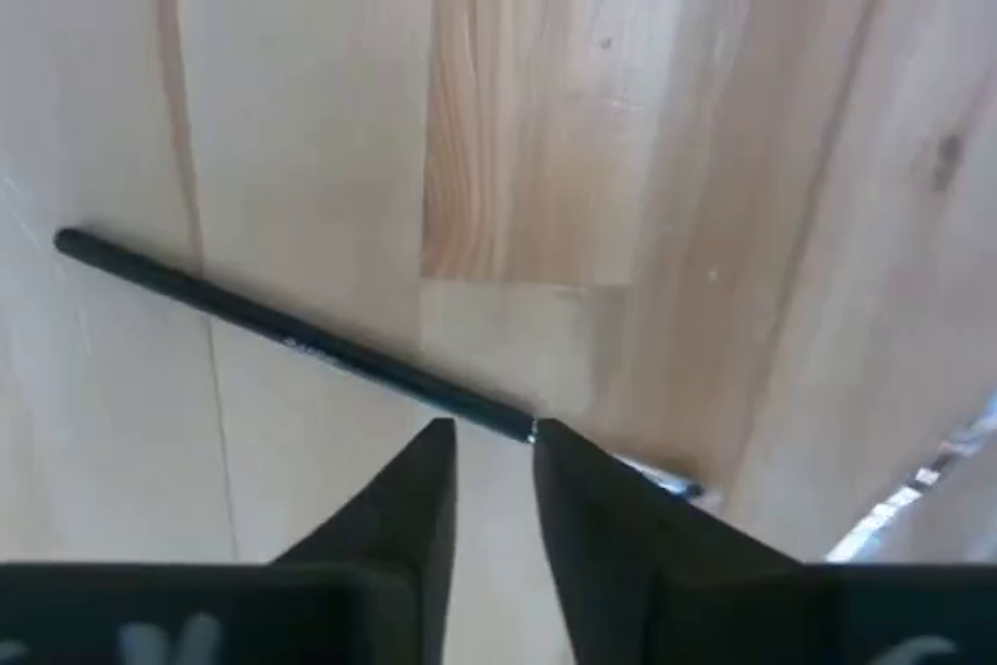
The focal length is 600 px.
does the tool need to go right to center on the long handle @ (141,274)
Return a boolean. false
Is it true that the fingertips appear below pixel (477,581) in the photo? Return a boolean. false
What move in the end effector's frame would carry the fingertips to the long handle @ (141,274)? left: 7.0 cm; up: 2.5 cm; forward: 2.1 cm
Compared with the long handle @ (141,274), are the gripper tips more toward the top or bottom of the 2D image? bottom
